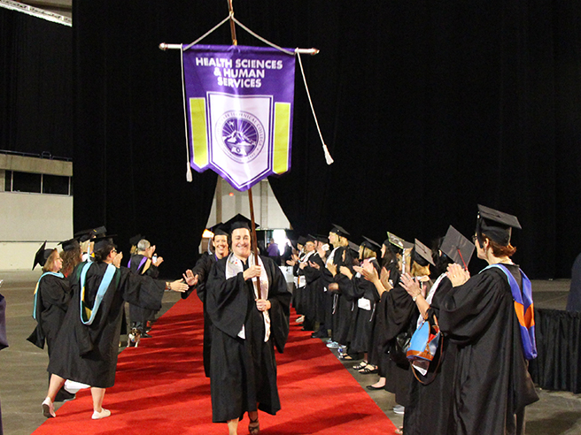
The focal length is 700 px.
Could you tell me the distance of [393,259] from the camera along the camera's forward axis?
7.26 metres

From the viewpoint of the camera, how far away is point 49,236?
1115 inches

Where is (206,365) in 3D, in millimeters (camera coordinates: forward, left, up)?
(5462, 663, -1177)

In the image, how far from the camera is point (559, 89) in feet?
60.1

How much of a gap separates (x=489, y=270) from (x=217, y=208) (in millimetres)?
20419

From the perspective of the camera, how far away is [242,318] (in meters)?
4.91

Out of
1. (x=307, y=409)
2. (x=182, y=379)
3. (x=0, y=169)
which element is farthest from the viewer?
(x=0, y=169)

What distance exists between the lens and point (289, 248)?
2021 cm

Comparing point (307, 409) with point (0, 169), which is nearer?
point (307, 409)

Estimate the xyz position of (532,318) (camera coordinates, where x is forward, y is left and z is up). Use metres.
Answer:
(3.66, -1.22, -0.52)

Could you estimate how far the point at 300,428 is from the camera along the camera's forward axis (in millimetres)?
5521

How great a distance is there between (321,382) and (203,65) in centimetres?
350

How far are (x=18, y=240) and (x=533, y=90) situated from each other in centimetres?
1958

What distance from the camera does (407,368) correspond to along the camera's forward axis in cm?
454

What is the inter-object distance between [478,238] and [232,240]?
6.49 ft

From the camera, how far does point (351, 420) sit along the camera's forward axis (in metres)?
5.80

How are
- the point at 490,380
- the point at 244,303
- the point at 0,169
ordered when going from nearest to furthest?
the point at 490,380 < the point at 244,303 < the point at 0,169

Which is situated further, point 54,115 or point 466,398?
point 54,115

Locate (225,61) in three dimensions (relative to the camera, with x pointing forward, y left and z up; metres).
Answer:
(6.98, 0.65, 1.55)

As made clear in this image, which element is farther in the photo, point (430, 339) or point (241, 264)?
point (241, 264)

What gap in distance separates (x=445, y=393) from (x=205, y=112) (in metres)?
4.07

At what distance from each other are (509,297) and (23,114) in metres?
30.2

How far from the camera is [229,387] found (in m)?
4.82
